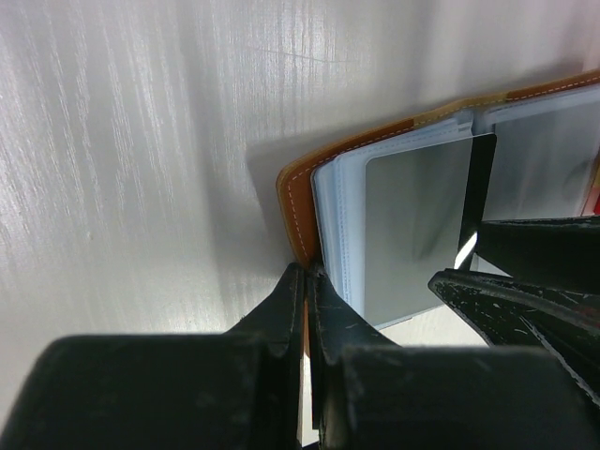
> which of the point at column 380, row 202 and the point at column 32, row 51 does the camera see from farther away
The point at column 380, row 202 is further away.
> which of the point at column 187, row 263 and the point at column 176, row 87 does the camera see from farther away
The point at column 187, row 263 is further away.
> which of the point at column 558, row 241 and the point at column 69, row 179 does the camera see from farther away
The point at column 558, row 241 is further away.
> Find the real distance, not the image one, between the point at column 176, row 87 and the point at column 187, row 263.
5.9 cm or so.
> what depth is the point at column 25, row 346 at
12.1 cm from the camera.
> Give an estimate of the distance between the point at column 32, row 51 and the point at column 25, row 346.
Approximately 9.3 cm.
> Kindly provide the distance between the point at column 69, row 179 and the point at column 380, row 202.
Around 10.1 cm, point to point.
